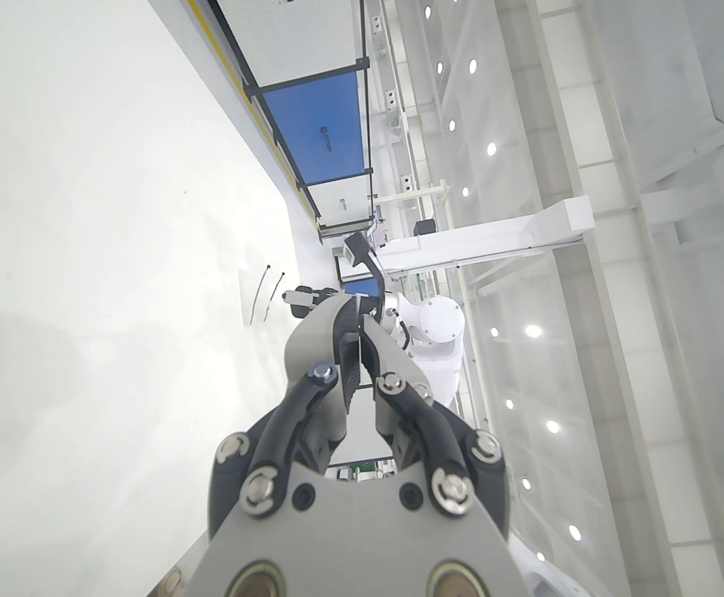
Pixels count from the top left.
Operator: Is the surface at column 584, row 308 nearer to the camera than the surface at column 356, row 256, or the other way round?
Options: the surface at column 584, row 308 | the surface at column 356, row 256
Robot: the surface at column 356, row 256
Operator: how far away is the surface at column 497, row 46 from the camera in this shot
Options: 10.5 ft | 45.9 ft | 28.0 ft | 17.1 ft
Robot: 10.5 ft
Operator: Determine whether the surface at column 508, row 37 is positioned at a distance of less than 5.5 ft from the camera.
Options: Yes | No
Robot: No
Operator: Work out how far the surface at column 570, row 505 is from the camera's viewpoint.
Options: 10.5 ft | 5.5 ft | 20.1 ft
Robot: 10.5 ft
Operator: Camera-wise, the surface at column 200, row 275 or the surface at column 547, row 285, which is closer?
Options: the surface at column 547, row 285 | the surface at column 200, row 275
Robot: the surface at column 200, row 275
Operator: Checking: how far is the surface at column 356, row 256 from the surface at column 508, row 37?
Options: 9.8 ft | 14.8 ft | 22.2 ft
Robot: 14.8 ft
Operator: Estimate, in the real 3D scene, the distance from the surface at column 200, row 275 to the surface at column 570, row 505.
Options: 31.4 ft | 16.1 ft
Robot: 16.1 ft
